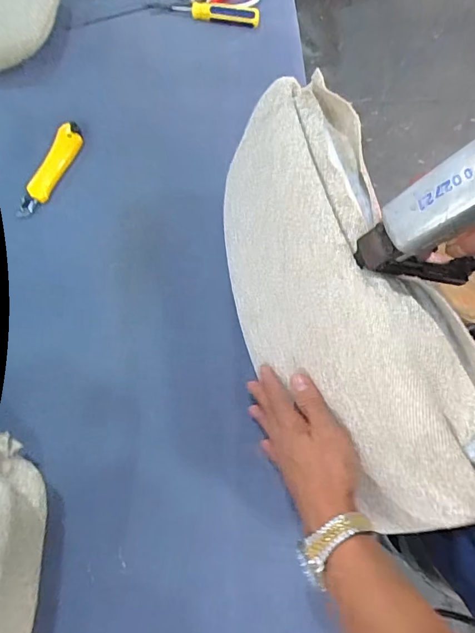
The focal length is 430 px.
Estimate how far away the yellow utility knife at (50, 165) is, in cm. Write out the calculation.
Edge pixels: (76, 124), (24, 217)
Actual size across the view: about 15.0 cm
Size in pixels = sqrt((76 - 24)^2 + (217 - 124)^2) = 107 px
Depth = focal length * actual size / size in pixels = 430 * 15.0 / 107 = 60.3 cm
